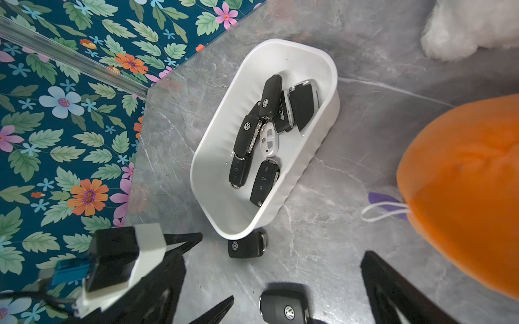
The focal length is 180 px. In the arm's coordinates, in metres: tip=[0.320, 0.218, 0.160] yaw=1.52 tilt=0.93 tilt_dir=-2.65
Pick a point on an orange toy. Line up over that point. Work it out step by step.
Orange toy: pixel (462, 182)
Where the gripper would land: (340, 237)
Offset right in the image ≈ 0.091 m
Offset up in the image ≈ 0.039 m
Image right, in the arm's axes = (cos(yaw), sin(yaw)) = (cos(1.52), sin(1.52)) = (0.051, 0.999)
Image up, in the arm's axes = (-sin(yaw), cos(yaw)) = (-0.999, 0.051)
Move = offset right * image right + offset up * image up = 0.091 * (0.051, 0.999) + 0.039 * (-0.999, 0.051) = (-0.034, 0.093) m
New position = tip + move = (0.320, 0.218) + (-0.034, 0.093) = (0.286, 0.311) m
Length of the move = sqrt((-0.034)^2 + 0.093^2) = 0.099 m
Lined up before the move (within 0.02 m)? 0.099 >= 0.02, so no
